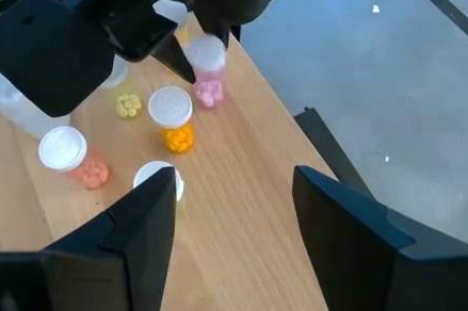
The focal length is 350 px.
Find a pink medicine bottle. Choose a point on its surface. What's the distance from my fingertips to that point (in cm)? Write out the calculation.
Where the fingertips would meet: at (240, 179), depth ≈ 10.9 cm
Pink medicine bottle: at (66, 156), depth ≈ 19.7 cm
Ahead = object depth − fingertip depth = 19.7 − 10.9 = 8.8 cm
Right of the fingertips ≈ -9.1 cm
Down from the fingertips ≈ 0.2 cm
Straight-line distance = √(ahead² + right² + down²) = √(8.8² + (-9.1)² + 0.2²) = 12.7 cm
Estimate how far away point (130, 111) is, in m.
0.270
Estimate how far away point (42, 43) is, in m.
0.161
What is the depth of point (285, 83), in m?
1.425
